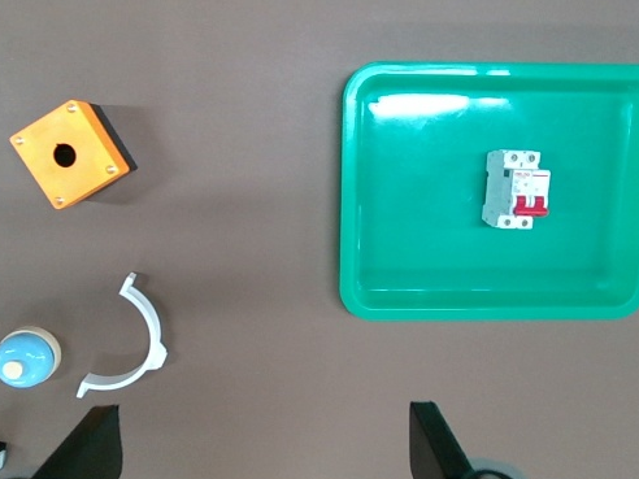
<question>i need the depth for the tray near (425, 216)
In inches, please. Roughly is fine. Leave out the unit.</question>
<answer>22</answer>
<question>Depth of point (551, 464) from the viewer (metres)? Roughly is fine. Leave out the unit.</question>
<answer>0.62</answer>
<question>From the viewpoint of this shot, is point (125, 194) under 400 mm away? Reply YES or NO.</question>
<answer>NO</answer>
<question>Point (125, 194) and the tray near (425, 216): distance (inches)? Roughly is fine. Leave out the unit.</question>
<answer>13</answer>
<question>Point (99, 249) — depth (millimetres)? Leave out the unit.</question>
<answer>533</answer>
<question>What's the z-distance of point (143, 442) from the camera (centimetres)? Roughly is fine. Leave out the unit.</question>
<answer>58</answer>
